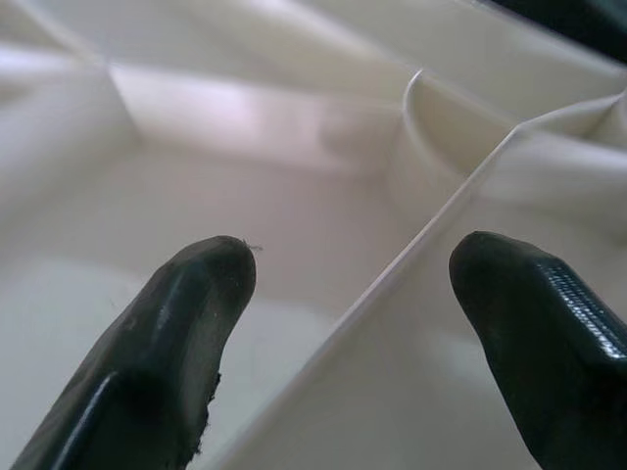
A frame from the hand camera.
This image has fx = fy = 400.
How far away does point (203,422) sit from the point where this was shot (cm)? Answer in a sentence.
The camera depth at point (203,422) is 7.2 centimeters.
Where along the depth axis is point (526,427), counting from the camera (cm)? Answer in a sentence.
Along the camera's viewing axis, point (526,427) is 7.0 centimeters out.
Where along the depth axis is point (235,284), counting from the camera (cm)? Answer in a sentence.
Point (235,284) sits 9.0 centimeters from the camera.
